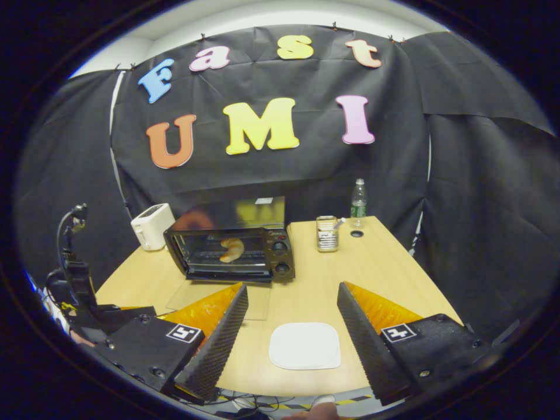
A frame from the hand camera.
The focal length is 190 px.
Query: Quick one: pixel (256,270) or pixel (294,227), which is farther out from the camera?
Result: Pixel (294,227)
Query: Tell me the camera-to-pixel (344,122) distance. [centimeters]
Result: ~79.3 centimetres
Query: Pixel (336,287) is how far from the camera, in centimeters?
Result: ~45.2 centimetres
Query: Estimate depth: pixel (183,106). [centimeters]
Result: ~71.7 centimetres
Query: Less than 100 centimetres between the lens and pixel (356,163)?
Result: Yes
